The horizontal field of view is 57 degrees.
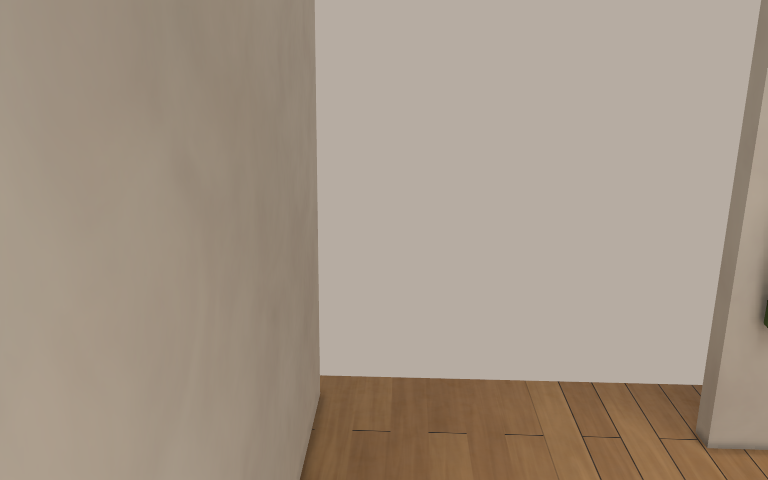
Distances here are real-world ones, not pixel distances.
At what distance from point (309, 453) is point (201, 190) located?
146.7 cm

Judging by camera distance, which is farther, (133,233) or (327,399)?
(327,399)

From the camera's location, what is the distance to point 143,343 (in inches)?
32.35

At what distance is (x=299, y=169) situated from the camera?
202.8cm

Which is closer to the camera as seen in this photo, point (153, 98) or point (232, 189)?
point (153, 98)

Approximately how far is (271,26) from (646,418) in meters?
1.89

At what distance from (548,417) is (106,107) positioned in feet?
7.09

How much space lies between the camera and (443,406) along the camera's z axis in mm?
2600

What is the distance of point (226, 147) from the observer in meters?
1.19

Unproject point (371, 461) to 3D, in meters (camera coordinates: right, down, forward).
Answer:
(-0.040, 0.703, 2.261)

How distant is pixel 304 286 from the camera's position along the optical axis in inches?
85.96

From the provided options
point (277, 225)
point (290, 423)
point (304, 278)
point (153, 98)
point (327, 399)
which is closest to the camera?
point (153, 98)

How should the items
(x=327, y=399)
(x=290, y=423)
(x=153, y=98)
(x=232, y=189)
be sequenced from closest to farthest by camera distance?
1. (x=153, y=98)
2. (x=232, y=189)
3. (x=290, y=423)
4. (x=327, y=399)

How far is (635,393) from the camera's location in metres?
2.71

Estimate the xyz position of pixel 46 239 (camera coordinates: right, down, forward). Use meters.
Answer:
(-0.281, 0.000, 0.593)

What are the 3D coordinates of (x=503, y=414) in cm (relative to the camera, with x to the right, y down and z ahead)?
(42.8, 62.5, 255.0)

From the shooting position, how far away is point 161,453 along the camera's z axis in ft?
2.93

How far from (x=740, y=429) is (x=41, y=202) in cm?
236.5

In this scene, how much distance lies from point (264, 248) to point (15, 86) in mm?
1003

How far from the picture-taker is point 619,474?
7.252 ft

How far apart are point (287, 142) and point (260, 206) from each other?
1.223 ft

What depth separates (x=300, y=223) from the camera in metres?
2.07
